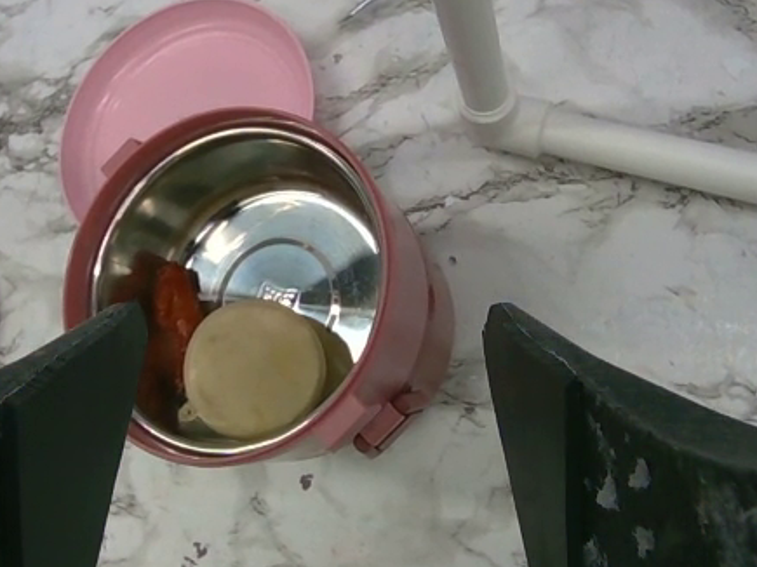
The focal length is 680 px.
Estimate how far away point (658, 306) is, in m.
0.364
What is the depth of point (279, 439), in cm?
24.7
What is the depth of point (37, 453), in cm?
9.8
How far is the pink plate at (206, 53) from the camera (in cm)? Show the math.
Real size ≈ 19.0 cm
Opposite edges: (61, 141), (295, 37)
Size in the image = sqrt((295 - 61)^2 + (141 - 37)^2) = 256 px
Distance = focal length * real size / size in the image = 680 * 19.0 / 256 = 50.5 cm
